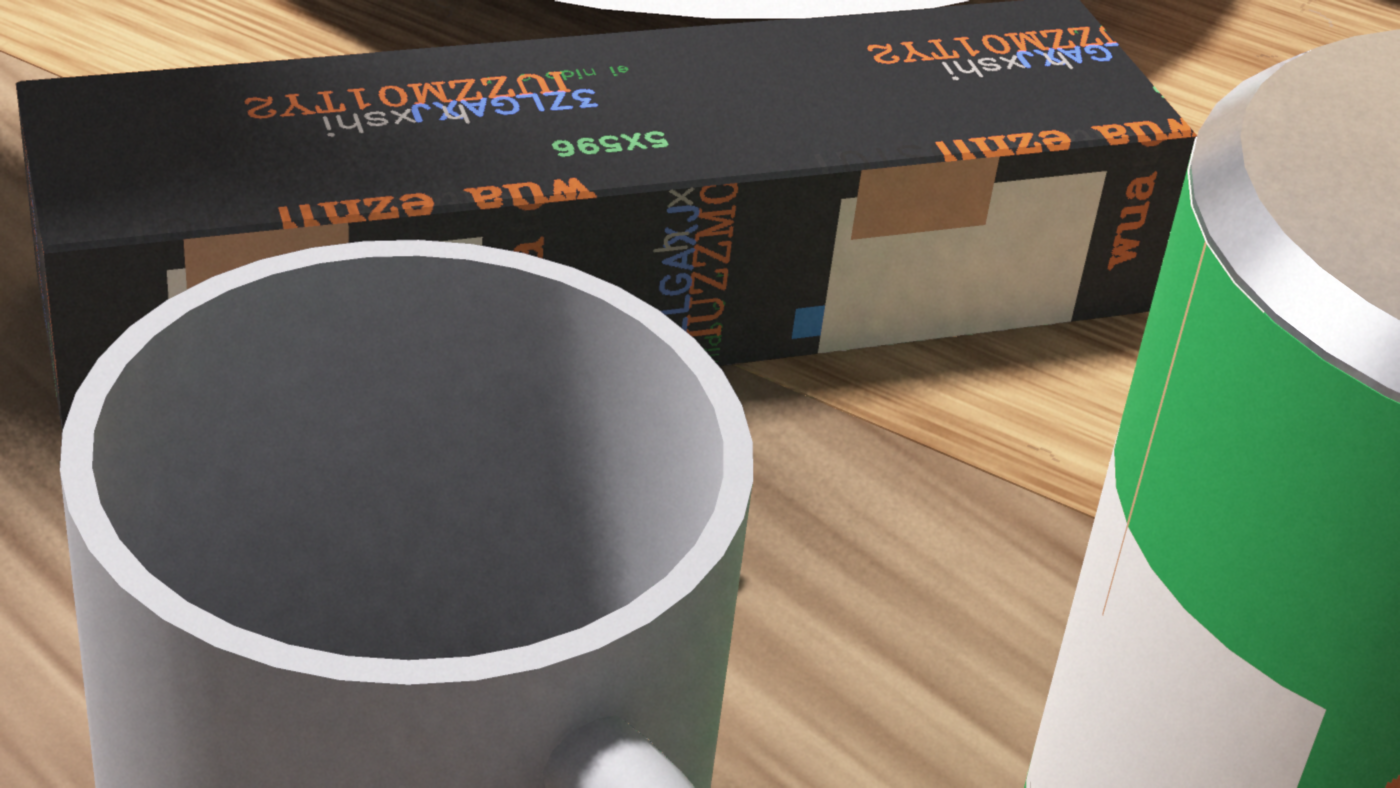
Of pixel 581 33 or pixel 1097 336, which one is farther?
pixel 581 33

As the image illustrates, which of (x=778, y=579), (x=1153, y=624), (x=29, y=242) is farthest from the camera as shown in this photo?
(x=29, y=242)

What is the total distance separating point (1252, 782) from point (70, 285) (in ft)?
0.583

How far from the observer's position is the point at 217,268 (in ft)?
1.069

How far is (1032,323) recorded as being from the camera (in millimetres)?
383

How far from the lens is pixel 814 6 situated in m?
0.423

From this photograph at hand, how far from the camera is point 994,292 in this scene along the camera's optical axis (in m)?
0.376

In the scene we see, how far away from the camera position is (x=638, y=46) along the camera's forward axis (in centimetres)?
37.3

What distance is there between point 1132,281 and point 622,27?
0.124 m

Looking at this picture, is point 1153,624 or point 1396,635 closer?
point 1396,635

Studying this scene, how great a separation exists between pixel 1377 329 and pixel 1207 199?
2.5 centimetres

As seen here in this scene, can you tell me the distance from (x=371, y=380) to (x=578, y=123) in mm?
99

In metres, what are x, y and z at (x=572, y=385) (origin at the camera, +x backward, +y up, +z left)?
(-0.261, 0.001, 0.015)

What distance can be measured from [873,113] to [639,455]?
0.400 ft

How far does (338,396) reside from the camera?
0.264 meters

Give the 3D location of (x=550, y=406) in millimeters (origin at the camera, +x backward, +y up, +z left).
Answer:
(-264, -1, 17)

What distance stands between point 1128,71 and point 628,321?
6.32 inches

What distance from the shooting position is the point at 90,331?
0.326m

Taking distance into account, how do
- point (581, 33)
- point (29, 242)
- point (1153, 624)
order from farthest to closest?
point (581, 33) > point (29, 242) > point (1153, 624)

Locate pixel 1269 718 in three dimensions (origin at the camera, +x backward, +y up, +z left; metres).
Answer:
(-0.228, -0.033, -0.057)

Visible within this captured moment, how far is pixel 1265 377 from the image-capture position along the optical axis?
0.698ft

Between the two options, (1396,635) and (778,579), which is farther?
(778,579)

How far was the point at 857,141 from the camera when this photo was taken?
1.169 ft
